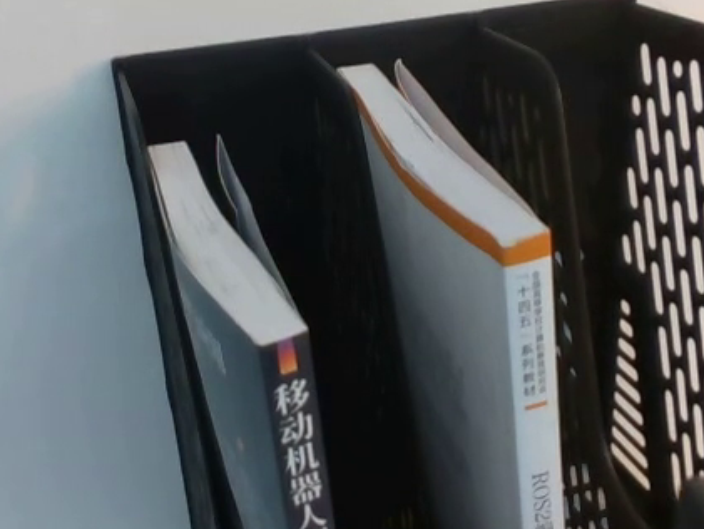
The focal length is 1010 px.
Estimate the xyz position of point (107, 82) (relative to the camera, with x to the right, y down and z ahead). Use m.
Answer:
(-0.107, -0.080, 0.449)

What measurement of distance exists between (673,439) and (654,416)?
1.5 cm

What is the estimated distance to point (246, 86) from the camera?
0.440 m

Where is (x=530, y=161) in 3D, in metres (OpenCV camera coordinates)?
(0.078, -0.045, 0.441)

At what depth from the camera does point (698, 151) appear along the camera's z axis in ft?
1.575

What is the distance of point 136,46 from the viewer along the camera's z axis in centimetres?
44.6

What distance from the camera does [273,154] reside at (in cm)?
45.6

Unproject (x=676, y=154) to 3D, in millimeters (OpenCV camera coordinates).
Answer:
(157, -53, 494)

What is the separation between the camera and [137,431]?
523mm

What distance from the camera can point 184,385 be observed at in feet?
1.299

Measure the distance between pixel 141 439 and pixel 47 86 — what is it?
19.1 centimetres

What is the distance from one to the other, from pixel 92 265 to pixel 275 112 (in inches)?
4.52

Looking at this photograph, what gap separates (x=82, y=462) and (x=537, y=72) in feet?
0.987

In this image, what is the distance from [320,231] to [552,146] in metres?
0.114

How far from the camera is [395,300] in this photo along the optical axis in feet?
1.329

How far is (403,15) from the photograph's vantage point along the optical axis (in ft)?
1.574

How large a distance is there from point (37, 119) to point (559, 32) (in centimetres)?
24.8

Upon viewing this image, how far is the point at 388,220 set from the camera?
38.1 centimetres
